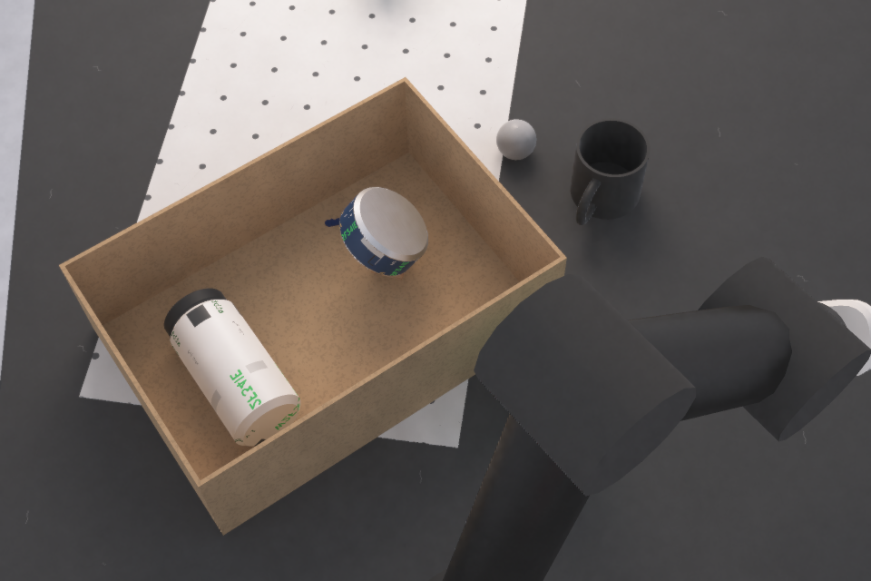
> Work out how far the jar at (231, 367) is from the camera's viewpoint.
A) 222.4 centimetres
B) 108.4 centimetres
B)
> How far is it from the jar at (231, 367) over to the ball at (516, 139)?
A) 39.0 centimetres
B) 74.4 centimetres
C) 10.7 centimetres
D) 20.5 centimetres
A)
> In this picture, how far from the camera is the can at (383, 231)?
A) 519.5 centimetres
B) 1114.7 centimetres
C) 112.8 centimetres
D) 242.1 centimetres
C)
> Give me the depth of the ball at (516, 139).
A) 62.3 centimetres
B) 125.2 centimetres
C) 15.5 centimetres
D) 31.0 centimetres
B)
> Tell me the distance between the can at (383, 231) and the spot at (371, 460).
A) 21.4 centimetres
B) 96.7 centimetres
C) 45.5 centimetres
A)
